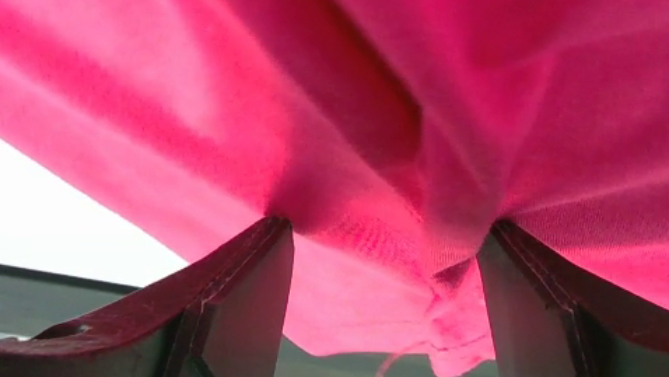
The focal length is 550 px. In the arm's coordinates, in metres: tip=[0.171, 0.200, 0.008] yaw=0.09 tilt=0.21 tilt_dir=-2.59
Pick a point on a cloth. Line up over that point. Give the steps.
Cloth: at (393, 35)
Where the gripper would land: (375, 223)
Error right in the picture ≈ 0.003 m
Error up in the picture ≈ 0.063 m
Picture right, in the arm's axes = (cos(yaw), sin(yaw)) = (cos(0.09), sin(0.09)) = (0.996, 0.090)
Picture up, in the arm's axes = (-sin(yaw), cos(yaw)) = (-0.090, 0.996)
Move = error right * picture right + error up * picture up = 0.003 * (0.996, 0.090) + 0.063 * (-0.090, 0.996) = (-0.003, 0.063) m
New position = tip + move = (0.171, 0.200) + (-0.003, 0.063) = (0.168, 0.263) m
Distance to move = sqrt((-0.003)^2 + 0.063^2) = 0.063 m
Lined up before the move (within 0.02 m)? 0.063 >= 0.02, so no
